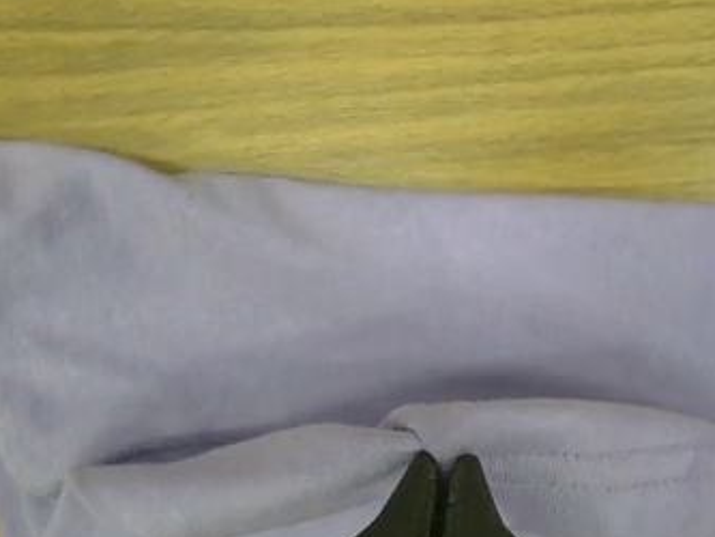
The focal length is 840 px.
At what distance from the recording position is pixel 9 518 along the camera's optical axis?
0.23 meters

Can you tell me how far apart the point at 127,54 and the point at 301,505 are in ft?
0.40

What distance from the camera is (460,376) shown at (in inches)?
8.36

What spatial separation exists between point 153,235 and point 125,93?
3.9cm

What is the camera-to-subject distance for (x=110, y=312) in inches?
8.68

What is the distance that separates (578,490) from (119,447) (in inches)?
4.60

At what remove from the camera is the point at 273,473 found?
0.657 ft

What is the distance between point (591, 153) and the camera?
0.675 feet

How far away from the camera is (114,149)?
231 mm

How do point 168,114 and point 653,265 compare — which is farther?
point 168,114

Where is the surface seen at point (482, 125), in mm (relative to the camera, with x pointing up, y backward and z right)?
(35, -211, 31)

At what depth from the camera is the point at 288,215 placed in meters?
0.21

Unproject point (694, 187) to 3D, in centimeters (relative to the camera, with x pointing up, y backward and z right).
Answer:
(2.0, -20.1, 8.3)

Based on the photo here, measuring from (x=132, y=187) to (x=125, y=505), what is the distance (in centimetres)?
7.8

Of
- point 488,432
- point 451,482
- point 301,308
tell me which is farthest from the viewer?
point 301,308

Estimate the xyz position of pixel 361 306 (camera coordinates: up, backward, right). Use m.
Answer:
(-0.010, -0.212, 0.001)

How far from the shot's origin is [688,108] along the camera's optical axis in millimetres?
200

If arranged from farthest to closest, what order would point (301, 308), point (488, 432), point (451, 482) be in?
point (301, 308), point (488, 432), point (451, 482)

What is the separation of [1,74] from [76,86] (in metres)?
0.02

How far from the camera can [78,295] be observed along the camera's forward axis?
22.0 cm

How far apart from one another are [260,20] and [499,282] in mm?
88

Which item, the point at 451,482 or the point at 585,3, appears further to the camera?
the point at 585,3
